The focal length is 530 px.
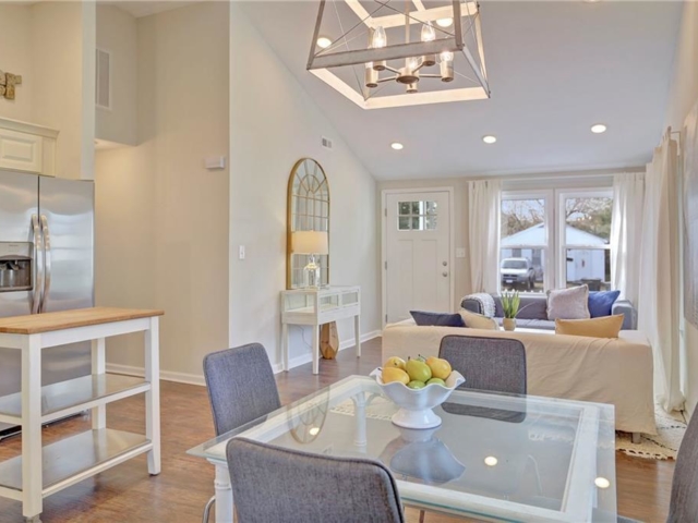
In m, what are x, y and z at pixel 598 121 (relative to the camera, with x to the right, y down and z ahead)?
(2.58, -1.45, 5.52)

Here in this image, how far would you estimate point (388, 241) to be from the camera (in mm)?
7562

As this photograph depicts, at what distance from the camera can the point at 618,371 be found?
331 centimetres

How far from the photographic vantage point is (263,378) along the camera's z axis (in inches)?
80.6

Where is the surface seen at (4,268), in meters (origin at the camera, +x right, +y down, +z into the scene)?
(-2.21, 0.05, 3.42)

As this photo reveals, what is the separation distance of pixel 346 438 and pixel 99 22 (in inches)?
182

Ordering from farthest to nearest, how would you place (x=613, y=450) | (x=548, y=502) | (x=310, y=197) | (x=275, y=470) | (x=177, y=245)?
1. (x=310, y=197)
2. (x=177, y=245)
3. (x=613, y=450)
4. (x=548, y=502)
5. (x=275, y=470)

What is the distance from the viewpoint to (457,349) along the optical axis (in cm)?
227

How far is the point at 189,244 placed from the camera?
15.9ft

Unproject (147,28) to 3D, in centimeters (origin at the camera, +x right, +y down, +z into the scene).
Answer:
(-190, -220, 504)

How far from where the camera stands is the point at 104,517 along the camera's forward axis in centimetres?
241

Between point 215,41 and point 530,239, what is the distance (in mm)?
4509

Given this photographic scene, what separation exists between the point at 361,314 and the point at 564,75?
3727 mm

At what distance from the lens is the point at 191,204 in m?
4.82

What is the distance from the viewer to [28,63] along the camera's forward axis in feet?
13.4

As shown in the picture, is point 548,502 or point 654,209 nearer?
point 548,502

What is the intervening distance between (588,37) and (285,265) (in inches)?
133

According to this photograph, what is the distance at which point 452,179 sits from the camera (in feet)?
23.8

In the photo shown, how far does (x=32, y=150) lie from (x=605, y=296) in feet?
18.5

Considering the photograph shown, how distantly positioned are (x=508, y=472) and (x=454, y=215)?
602 centimetres

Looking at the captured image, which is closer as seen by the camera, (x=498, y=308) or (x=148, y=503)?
(x=148, y=503)

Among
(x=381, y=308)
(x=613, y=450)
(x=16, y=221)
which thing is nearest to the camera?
(x=613, y=450)

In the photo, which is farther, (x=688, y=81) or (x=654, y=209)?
(x=654, y=209)
